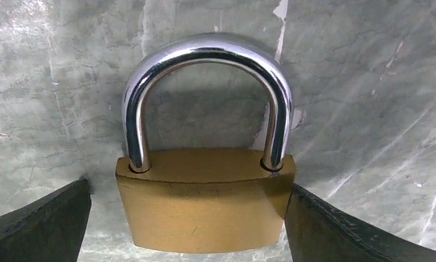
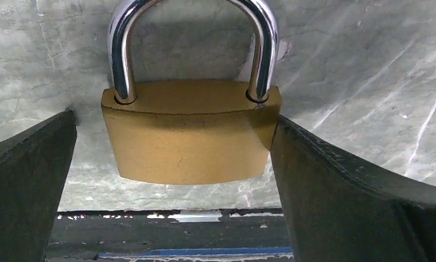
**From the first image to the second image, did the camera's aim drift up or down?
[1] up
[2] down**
[2]

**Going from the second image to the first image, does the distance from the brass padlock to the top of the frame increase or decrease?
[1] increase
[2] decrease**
[1]

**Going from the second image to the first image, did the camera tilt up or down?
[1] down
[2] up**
[2]

